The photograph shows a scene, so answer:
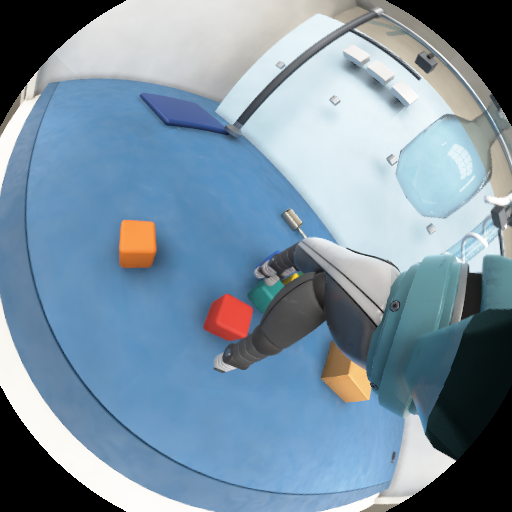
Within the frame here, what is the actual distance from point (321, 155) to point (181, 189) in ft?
1.94

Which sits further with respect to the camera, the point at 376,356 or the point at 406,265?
the point at 406,265

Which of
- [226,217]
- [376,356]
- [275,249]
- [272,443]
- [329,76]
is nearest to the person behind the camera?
[376,356]

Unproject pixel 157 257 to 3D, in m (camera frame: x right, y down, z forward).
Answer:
(-0.120, 0.002, 0.187)

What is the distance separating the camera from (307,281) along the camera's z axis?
0.273ft

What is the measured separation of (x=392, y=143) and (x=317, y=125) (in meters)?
0.32

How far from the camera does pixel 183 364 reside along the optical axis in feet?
0.47

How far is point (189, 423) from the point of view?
4.23 inches

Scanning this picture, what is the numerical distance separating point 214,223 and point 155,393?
0.26 metres

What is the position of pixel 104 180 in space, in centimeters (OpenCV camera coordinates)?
(-22.7, -11.3, 17.0)

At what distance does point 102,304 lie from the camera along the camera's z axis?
119 millimetres

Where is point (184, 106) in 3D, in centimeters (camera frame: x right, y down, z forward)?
(-27.3, -57.1, 44.4)

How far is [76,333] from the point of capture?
8.6cm

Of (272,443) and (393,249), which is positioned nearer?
(272,443)

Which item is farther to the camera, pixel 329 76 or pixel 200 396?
pixel 329 76

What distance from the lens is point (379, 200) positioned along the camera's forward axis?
0.54 metres

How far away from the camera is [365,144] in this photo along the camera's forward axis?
47.9 cm

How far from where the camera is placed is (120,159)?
0.667ft

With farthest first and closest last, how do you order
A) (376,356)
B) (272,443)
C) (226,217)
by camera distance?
(226,217)
(272,443)
(376,356)

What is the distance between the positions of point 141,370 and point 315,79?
0.98m

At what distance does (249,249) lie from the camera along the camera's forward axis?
304mm

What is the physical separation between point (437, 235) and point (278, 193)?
0.72 m

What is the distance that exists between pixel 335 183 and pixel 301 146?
212 mm
